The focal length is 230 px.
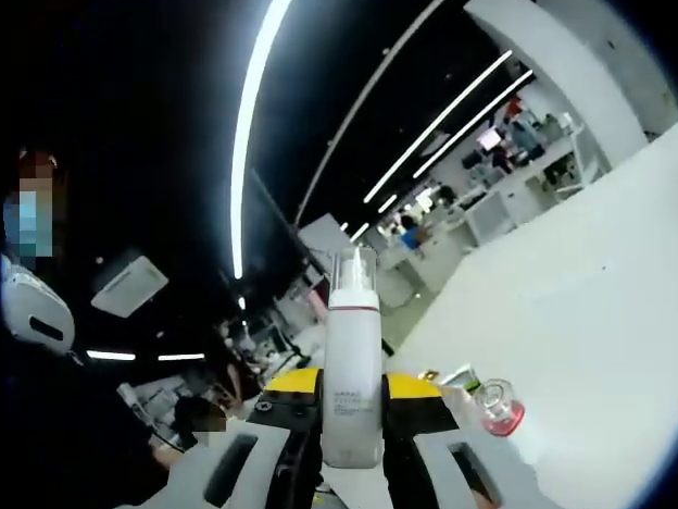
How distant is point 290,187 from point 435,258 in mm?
2533

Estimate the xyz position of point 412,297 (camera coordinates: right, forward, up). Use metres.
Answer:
(1.302, 3.879, -0.762)

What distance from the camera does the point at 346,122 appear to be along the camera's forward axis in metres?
2.78

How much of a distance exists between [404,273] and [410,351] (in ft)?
11.16

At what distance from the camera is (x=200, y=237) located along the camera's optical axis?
2810 millimetres

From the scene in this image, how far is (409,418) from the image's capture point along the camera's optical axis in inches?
2.56

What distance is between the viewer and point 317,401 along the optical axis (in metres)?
0.08

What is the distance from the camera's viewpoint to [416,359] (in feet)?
1.99

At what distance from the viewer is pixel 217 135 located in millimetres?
1776

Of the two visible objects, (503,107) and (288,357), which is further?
(503,107)

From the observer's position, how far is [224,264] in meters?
3.84

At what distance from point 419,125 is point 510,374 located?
16.485 ft

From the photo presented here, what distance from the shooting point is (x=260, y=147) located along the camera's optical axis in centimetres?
239.3

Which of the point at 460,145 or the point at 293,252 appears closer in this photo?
the point at 293,252

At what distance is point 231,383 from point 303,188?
132.32 inches

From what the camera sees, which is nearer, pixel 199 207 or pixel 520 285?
pixel 520 285

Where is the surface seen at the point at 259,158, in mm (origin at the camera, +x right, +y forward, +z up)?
(-995, 2529, 1186)

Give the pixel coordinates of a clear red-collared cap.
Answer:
[496,408]
